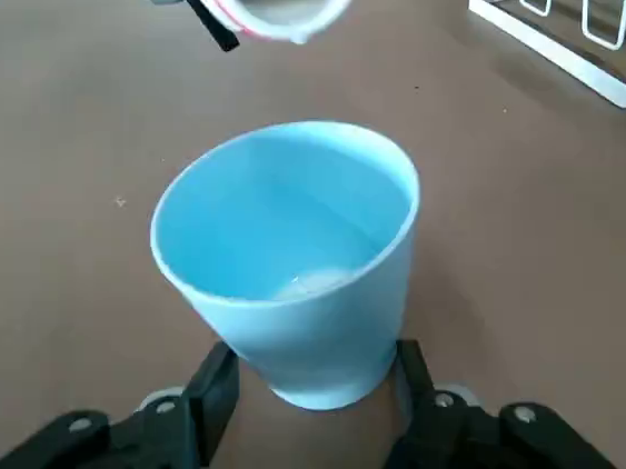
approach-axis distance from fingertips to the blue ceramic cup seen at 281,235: 0.6 inches
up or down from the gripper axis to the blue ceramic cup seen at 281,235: up
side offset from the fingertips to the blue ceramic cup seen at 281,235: 0.6 inches to the left
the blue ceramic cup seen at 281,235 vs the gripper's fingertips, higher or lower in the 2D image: higher
